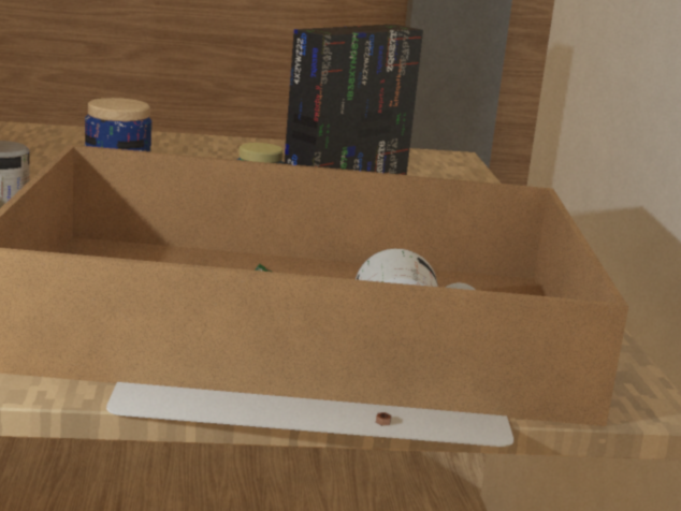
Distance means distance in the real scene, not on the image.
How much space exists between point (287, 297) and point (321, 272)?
36.0cm

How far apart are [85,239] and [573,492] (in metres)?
0.87

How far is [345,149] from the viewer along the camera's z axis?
1.42m

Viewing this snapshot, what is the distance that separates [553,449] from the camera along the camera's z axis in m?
1.02

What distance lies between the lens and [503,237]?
1382 millimetres

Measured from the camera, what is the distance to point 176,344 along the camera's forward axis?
1.01 m

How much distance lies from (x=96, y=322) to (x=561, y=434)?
0.44 m

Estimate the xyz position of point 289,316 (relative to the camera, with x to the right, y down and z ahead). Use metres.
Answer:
(-0.046, 0.055, 0.998)

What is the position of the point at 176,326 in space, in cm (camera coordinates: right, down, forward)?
(-14.9, 6.5, 100.3)

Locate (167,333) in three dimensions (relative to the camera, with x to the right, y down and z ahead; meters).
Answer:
(-0.158, 0.071, 1.005)

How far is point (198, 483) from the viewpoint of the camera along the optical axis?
2.25 metres

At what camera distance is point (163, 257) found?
1351mm

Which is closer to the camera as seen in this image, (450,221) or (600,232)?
(450,221)

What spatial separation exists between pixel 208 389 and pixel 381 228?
0.43 meters

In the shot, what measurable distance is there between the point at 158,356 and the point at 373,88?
0.56 metres

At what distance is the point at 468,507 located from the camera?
2263 mm

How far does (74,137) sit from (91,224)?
1.797 ft

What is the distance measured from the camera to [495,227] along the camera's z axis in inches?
54.25

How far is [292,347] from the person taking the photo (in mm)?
1008
